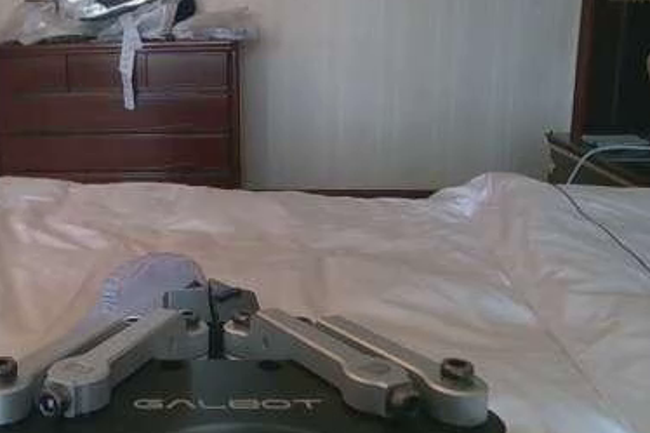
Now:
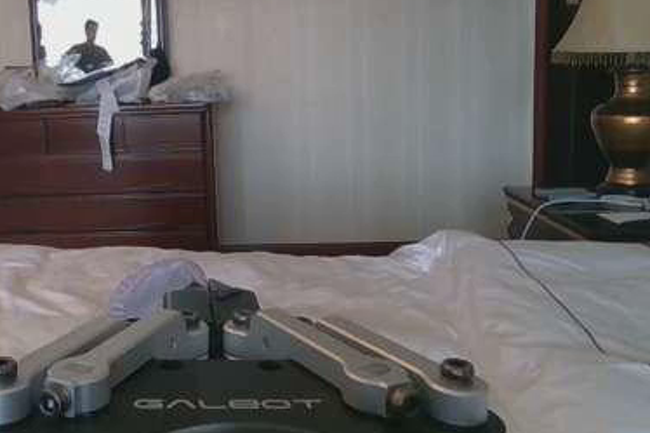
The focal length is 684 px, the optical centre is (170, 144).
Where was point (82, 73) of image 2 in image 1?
[104, 9]
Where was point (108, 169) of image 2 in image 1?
[130, 107]
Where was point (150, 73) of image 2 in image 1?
[175, 9]
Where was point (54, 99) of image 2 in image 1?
[75, 35]
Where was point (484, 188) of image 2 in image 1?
[523, 134]
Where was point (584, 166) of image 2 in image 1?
[631, 112]
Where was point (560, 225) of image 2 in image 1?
[609, 172]
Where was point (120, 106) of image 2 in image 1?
[143, 43]
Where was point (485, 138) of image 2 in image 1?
[523, 84]
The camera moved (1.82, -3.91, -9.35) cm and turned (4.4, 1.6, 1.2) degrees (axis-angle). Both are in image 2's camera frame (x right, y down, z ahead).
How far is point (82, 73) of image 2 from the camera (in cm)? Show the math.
Same point in image 1: (104, 9)
Lens distortion: small
With the camera's turn undone = (104, 9) rotated by (-4.4, -1.6, -1.2) degrees = (83, 64)
Disparity in y = 64 − 73 = -9 px, too small to triangulate
Depth by eye ≈ 326.2 cm
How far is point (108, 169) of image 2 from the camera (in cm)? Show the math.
Same point in image 1: (130, 107)
Lens distortion: small
With the camera's turn undone = (130, 107) rotated by (-4.4, -1.6, -1.2) degrees = (111, 161)
Disparity in y = 161 − 169 = -8 px, too small to triangulate
Depth by eye ≈ 312.5 cm
